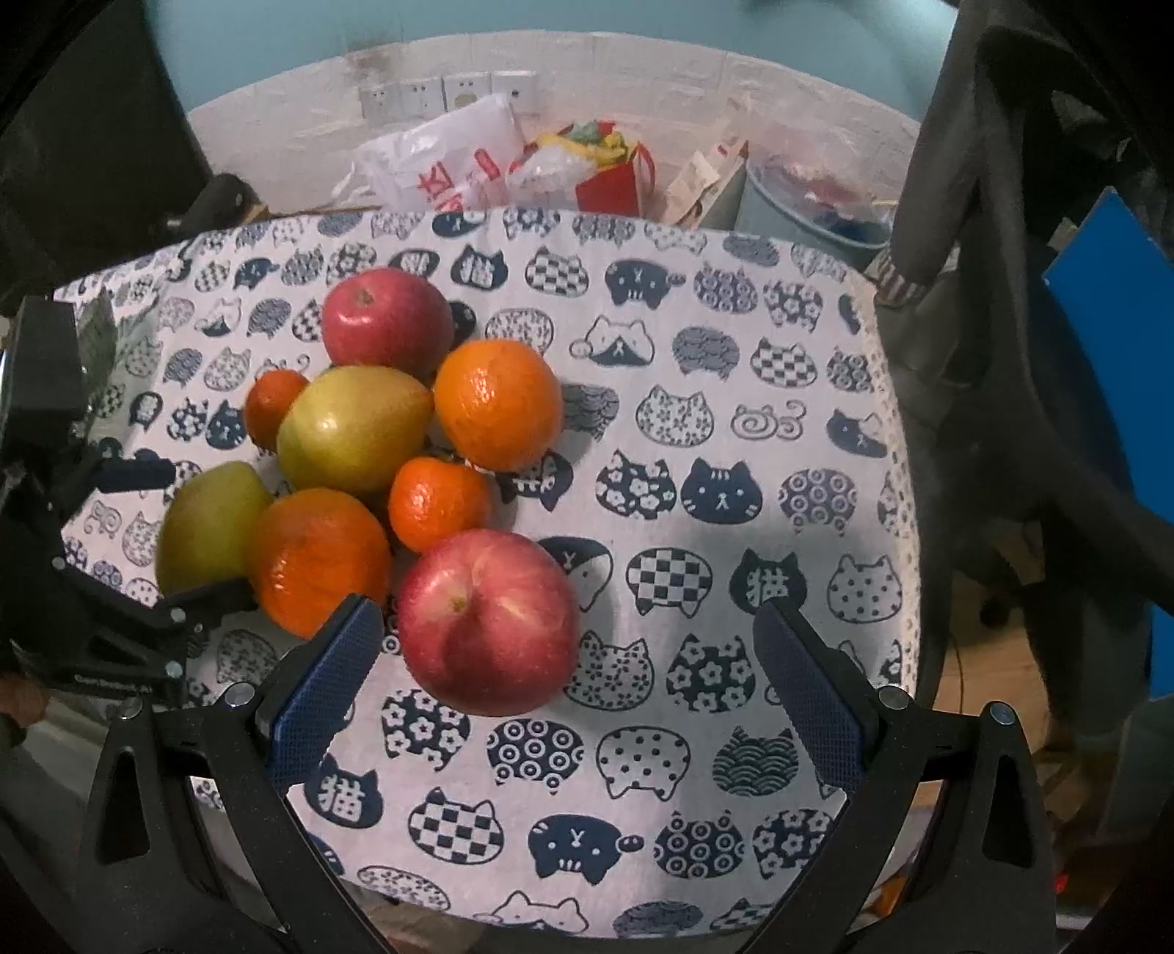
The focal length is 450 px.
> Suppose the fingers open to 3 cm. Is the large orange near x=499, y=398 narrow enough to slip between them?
No.
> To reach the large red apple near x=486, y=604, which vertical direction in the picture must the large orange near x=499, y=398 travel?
Down.
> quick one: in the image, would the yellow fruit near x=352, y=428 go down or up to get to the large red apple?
Down.
